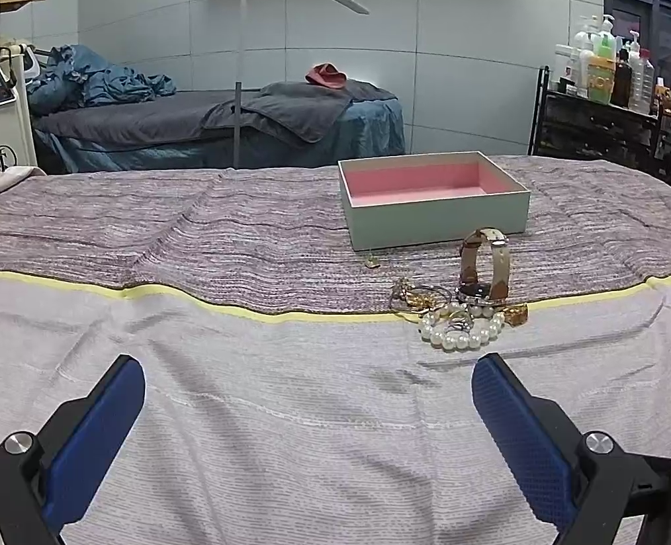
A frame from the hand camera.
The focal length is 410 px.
How far does the camera sit from point (462,544) (millimetres)? Reply in plain English.
From the viewpoint of this photo, point (462,544) is 151 mm away.
What distance is point (452,230) from the camera at (millimetres)? Reply in plain English.
Looking through the camera, point (452,230) is about 408 mm away.
Which of the two, point (32,278) or point (218,452), is further from the camera? Reply in plain English.
Of point (32,278) and point (218,452), the one sitting further away is point (32,278).
What is the distance between the camera and point (143,315) (millimetres)? Reply in plain English.
In this image, the depth of point (143,315) is roughly 298 mm.
